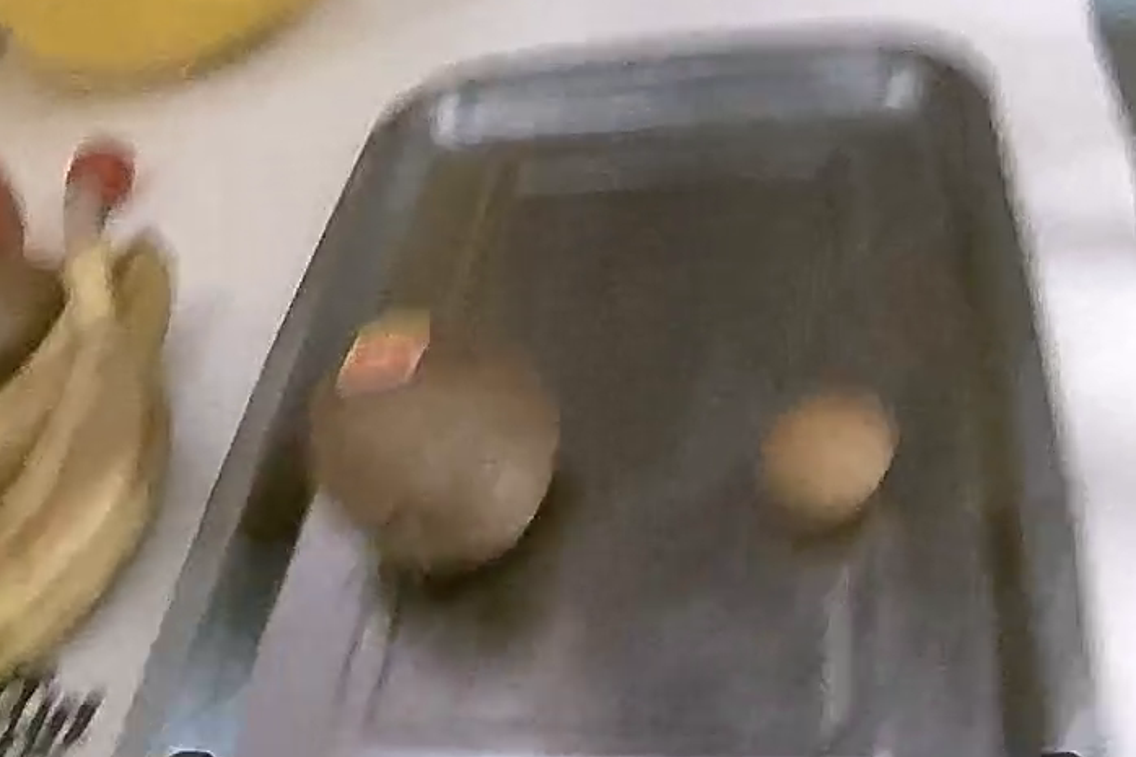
If the image were flipped so that left becomes right, which side of the small brown fruit located at (827, 456) would the stickered kiwi be on, left or right? -> Right
After turning the image 90 degrees clockwise, is the small brown fruit located at (827, 456) above or below the stickered kiwi? -> Below
